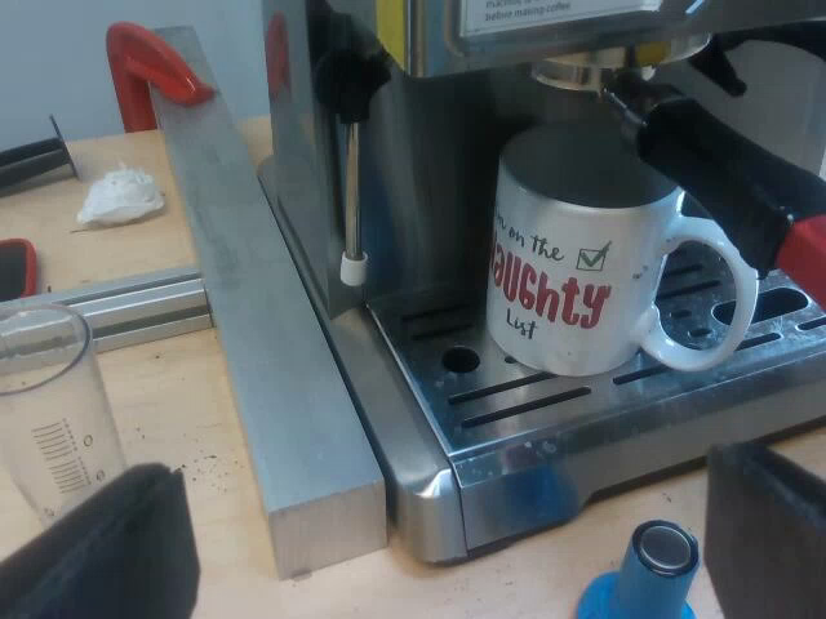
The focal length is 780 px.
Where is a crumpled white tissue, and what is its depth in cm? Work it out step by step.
Position in the image: (123, 196)
Edges: (108, 172), (125, 223)
Size in pixels = √((125 - 108)² + (223 - 172)²) = 54 px
True size ≈ 3.8 cm
Depth = focal length × true size / size in pixels = 780 × 3.8 / 54 = 54.9 cm
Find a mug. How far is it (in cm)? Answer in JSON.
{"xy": [581, 271], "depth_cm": 33.1}
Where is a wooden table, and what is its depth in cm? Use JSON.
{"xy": [78, 245], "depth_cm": 53.4}
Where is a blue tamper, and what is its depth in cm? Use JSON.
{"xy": [651, 568], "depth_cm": 28.2}
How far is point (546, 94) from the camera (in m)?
0.37
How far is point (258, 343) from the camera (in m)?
0.39
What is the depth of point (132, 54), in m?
0.61
